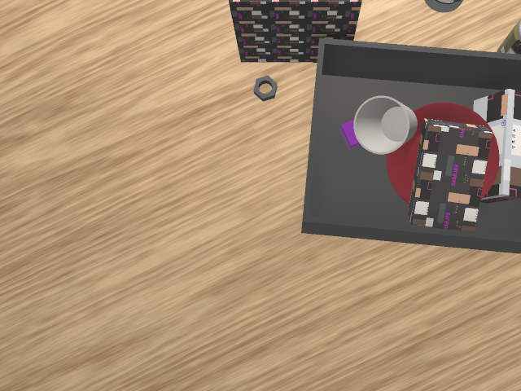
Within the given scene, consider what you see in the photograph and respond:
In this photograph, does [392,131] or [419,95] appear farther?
[419,95]

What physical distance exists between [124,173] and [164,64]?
21.4cm

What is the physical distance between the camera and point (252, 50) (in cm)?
143.0

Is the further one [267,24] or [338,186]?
[338,186]

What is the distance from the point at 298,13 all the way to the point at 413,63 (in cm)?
24.0

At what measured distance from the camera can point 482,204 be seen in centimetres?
143.5

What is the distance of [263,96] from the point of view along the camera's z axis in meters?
1.462

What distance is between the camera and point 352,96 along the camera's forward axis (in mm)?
1474

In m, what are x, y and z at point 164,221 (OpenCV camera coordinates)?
(-0.172, 0.047, 1.456)

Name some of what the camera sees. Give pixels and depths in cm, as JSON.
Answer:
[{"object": "cup", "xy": [383, 125], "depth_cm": 134.9}]

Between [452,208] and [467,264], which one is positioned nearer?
[452,208]

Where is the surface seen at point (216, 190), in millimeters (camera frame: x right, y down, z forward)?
(-79, -9, 1461)

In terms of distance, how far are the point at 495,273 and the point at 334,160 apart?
0.341 meters

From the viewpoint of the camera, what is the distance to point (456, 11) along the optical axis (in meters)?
1.493

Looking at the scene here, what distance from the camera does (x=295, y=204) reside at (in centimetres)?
145.1

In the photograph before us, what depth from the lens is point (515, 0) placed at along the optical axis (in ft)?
4.895

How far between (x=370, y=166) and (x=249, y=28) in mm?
333

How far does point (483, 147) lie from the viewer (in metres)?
1.259
